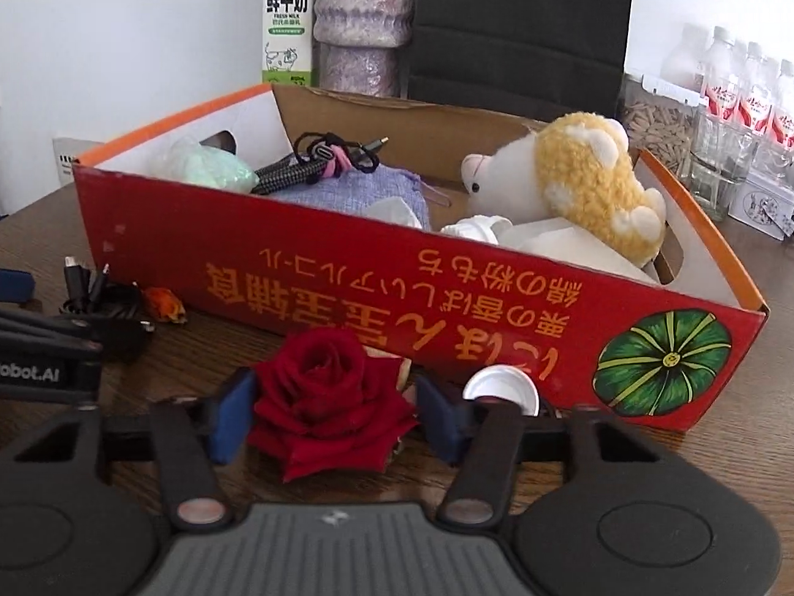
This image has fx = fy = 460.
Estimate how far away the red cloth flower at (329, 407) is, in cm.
15.3
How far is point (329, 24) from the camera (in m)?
0.52
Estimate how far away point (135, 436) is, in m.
0.08
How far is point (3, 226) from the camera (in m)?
0.30
